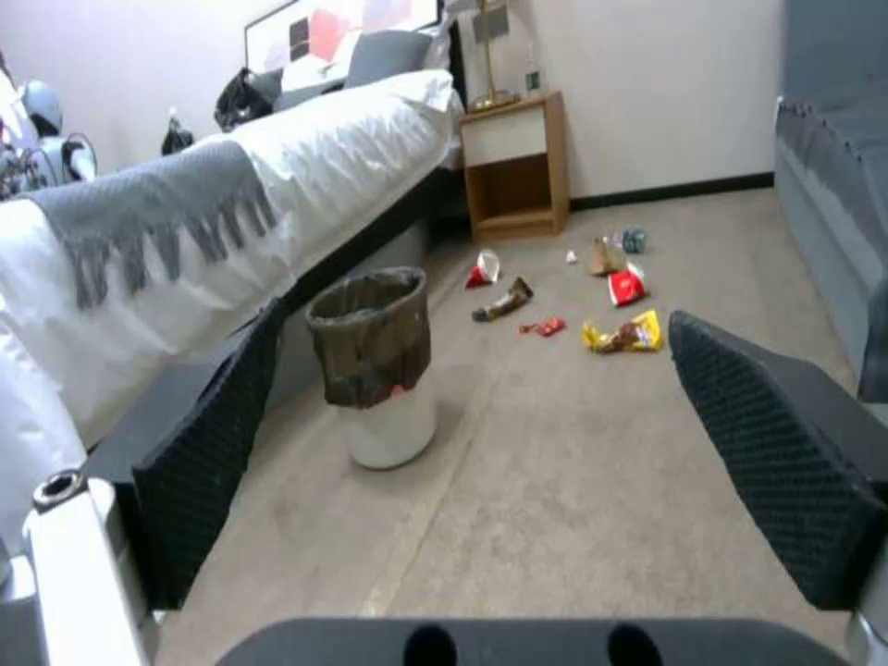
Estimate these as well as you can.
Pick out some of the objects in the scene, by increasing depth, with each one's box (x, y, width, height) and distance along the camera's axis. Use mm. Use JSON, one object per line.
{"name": "black plastic bag", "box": [306, 268, 125, 141], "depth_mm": 821}
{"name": "white trash can", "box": [306, 268, 131, 201], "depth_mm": 821}
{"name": "gray fringed blanket", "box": [23, 141, 254, 168], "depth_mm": 952}
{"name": "yellow snack wrapper", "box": [582, 310, 81, 44], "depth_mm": 1068}
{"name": "red candy wrapper", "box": [519, 317, 48, 21], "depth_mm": 1245}
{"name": "red candy wrapper", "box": [608, 263, 39, 44], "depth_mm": 1294}
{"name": "bed", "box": [0, 25, 464, 525], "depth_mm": 1325}
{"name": "red candy wrapper", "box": [465, 250, 35, 40], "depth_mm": 1641}
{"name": "clear plastic bottle", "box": [525, 42, 17, 55], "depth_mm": 1915}
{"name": "gray pillow", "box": [345, 31, 87, 57], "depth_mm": 1951}
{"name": "black plastic bag", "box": [214, 68, 68, 63], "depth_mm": 2108}
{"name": "wooden nightstand", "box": [462, 92, 108, 150], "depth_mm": 2151}
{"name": "gray pillow", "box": [273, 80, 70, 33], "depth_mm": 2172}
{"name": "black plastic bag", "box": [161, 117, 33, 39], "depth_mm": 3052}

